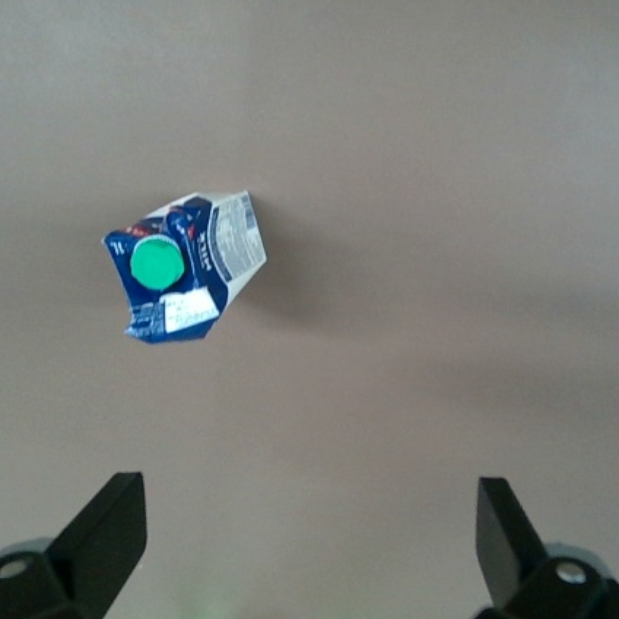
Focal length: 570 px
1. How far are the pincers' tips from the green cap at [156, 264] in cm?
23.6 centimeters
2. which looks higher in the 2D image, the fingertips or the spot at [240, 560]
the fingertips
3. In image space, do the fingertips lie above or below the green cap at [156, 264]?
below
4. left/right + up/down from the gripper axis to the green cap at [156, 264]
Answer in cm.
left by 11.2 centimeters, up by 5.0 centimeters
